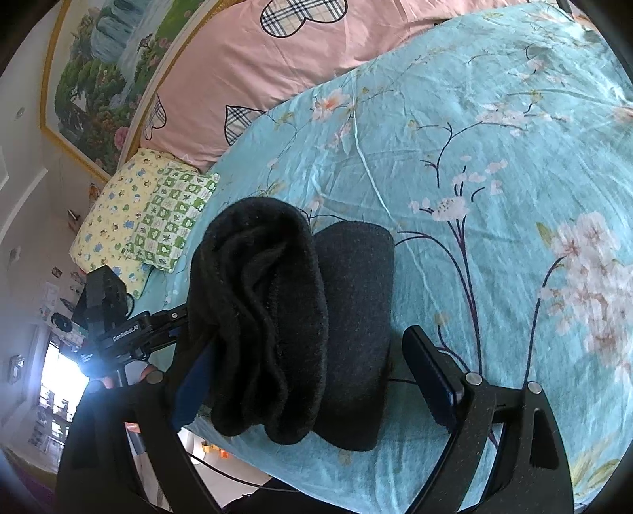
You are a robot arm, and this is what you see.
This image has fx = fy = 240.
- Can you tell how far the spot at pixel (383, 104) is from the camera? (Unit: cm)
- 28.0 cm
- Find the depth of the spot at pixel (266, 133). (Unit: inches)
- 22.3 in
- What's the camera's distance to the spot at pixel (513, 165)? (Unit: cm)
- 11.1 cm
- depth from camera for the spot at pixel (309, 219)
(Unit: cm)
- 28.1 cm
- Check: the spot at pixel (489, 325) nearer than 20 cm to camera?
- Yes
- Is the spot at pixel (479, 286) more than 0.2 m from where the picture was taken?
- No
